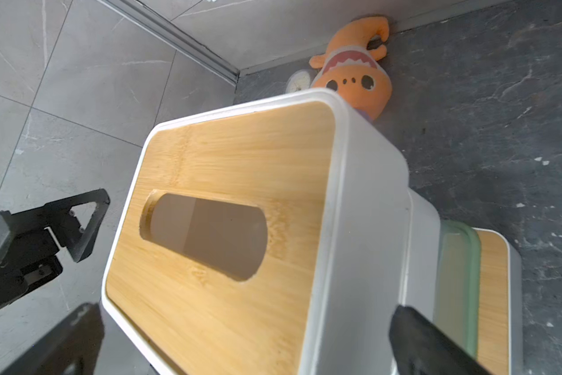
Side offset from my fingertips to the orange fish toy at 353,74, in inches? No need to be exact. 6 inches to the right.
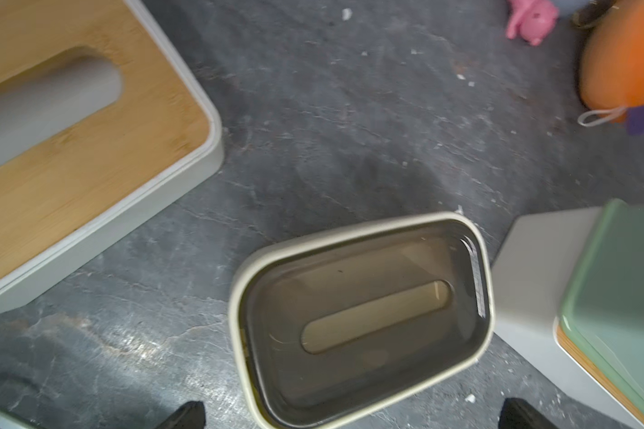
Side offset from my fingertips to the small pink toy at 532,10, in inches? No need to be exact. 7 inches to the right.
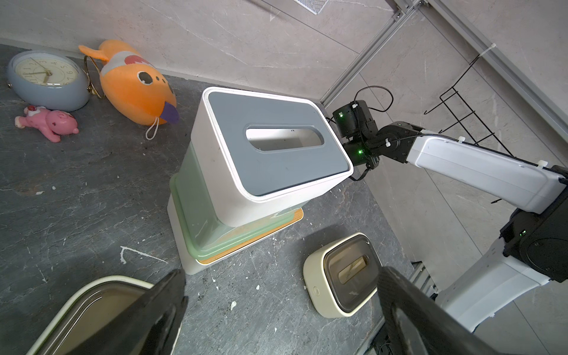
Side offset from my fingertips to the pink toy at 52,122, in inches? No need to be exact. 14 inches to the left.
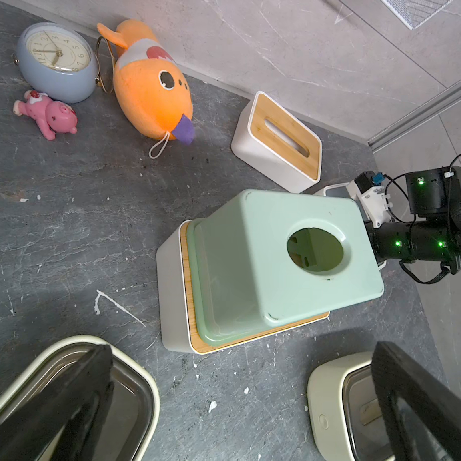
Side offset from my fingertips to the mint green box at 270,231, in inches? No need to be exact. 1 inch to the right.
